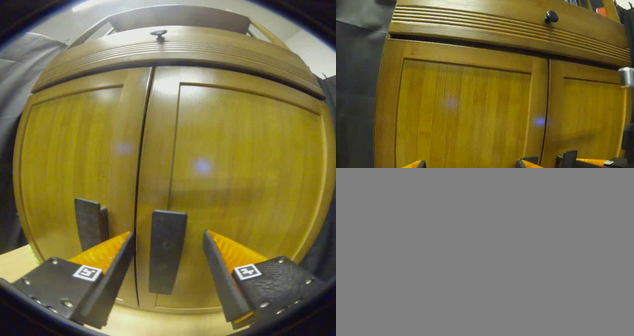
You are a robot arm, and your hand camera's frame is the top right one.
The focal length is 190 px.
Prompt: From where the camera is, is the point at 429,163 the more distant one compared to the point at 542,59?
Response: No

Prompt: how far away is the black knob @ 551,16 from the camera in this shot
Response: 29.7 cm

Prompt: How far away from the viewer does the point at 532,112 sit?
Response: 29.0 cm

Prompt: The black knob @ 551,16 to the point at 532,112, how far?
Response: 19.3 cm

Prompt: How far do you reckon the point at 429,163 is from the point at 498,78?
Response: 18.1 cm

